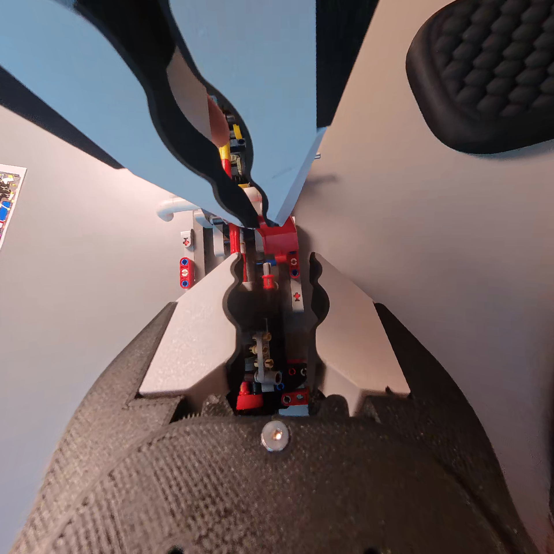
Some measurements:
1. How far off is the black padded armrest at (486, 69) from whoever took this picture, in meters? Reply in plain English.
The black padded armrest at (486, 69) sits 0.170 m from the camera.
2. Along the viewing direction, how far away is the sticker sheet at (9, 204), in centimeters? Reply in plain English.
From where the picture was taken, the sticker sheet at (9, 204) is about 21.3 cm away.
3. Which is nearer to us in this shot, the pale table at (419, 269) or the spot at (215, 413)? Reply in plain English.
Looking at the pale table at (419, 269) and the spot at (215, 413), what sits nearer the lens is the spot at (215, 413).
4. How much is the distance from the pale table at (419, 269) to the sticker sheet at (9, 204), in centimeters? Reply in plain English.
Taking depth into account, the pale table at (419, 269) and the sticker sheet at (9, 204) are 36.0 cm apart.
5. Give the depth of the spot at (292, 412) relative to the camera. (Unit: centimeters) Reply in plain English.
The range from the camera to the spot at (292, 412) is 17.0 cm.
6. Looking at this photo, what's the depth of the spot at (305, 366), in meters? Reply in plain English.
From the lens, the spot at (305, 366) is about 0.158 m away.
